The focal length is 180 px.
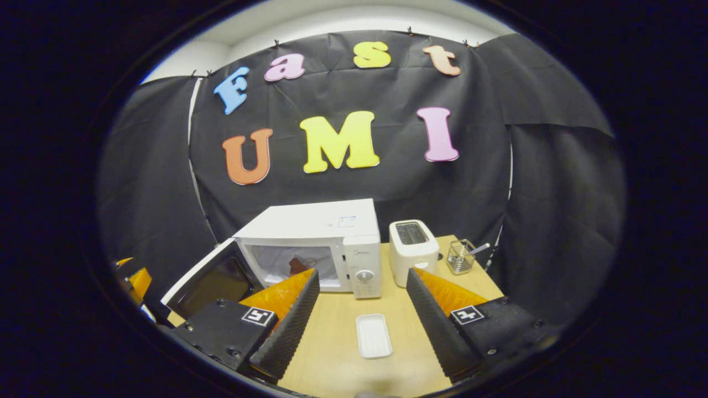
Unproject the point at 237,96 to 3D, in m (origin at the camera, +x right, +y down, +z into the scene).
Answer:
(-0.657, -0.669, 0.616)

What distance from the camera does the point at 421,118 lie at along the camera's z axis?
70.0 centimetres

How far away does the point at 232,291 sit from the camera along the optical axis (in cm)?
34.2

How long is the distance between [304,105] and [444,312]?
950mm

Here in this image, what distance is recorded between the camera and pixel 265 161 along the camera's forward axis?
2.475 feet

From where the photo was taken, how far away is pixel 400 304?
42.2 cm

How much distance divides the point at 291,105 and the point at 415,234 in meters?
0.87

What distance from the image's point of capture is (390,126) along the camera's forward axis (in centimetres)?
73.7

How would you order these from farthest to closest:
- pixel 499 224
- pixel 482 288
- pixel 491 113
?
pixel 499 224, pixel 491 113, pixel 482 288

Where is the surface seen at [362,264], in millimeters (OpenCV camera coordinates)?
(13, 162, 393)

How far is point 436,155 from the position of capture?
73.6 cm

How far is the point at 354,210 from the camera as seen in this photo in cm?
55.3

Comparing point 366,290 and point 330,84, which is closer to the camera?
point 366,290

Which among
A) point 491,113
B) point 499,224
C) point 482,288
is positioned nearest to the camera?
point 482,288

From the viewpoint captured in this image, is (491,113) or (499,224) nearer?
(491,113)

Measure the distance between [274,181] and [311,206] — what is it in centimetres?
32.5

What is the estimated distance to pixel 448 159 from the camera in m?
0.73

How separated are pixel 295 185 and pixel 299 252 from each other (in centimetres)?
37.7

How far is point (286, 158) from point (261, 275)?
1.966ft

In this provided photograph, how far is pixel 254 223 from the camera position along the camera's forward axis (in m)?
0.50

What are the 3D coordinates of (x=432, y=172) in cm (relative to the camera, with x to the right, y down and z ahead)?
(35.2, -16.8, 76.2)

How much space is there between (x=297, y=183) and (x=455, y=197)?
78.6 cm

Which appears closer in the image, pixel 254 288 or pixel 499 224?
pixel 254 288
